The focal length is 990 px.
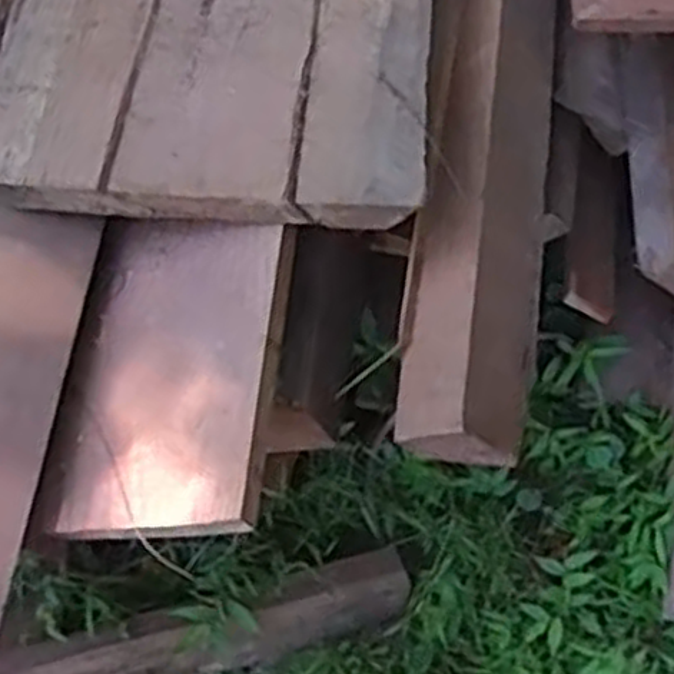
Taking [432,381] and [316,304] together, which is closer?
[432,381]

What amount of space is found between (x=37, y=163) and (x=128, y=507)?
14.38 inches

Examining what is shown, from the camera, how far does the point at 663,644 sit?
4.229 ft

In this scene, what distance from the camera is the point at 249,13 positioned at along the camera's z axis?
3.681 feet

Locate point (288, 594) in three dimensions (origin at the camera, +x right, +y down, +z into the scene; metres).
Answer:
(-0.063, 0.336, 1.278)

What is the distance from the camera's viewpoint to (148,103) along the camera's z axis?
105.9cm

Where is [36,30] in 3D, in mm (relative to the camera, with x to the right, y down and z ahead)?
(-328, -335, 1108)

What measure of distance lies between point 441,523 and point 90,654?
19.93 inches

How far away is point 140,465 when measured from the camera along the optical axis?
36.63 inches

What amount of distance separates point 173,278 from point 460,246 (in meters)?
0.303

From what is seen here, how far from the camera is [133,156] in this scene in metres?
1.022

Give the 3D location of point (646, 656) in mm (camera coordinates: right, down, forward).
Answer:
(414, 428, 1292)

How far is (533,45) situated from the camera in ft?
4.032

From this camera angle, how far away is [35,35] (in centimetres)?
110.6

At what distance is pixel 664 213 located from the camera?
1245mm

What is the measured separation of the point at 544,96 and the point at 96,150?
53.7 centimetres

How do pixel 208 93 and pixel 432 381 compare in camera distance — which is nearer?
pixel 432 381

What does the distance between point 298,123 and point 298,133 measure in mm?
12

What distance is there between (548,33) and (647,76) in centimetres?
18.4

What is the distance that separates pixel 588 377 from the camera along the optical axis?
1437 millimetres
